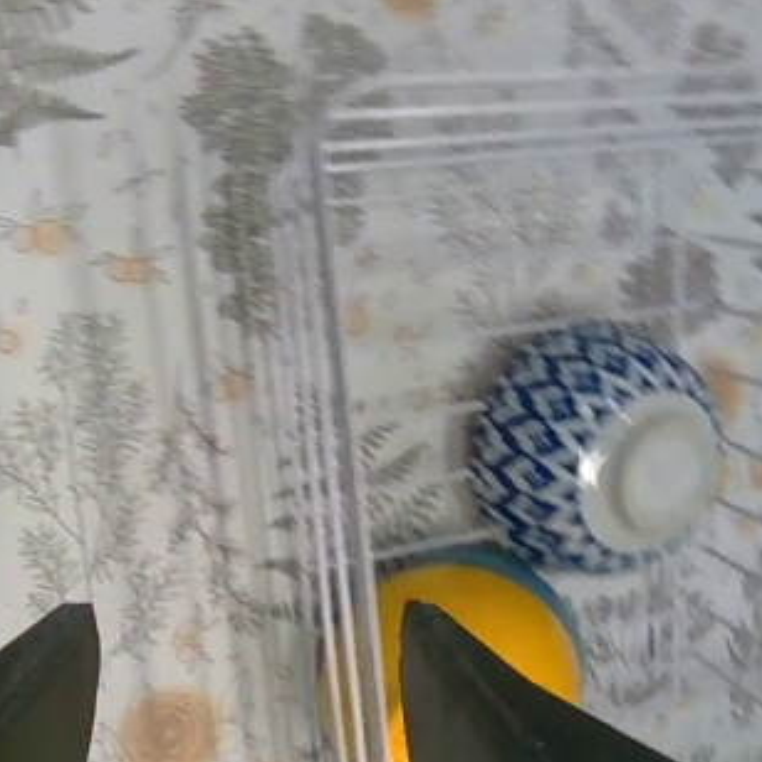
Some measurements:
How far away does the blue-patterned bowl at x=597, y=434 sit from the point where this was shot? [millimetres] 385 mm.
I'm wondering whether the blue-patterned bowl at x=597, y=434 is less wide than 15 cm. Yes.
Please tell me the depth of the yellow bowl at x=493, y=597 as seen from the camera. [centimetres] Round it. 39 cm.
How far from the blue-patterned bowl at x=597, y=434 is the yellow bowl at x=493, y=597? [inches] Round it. 3 in.
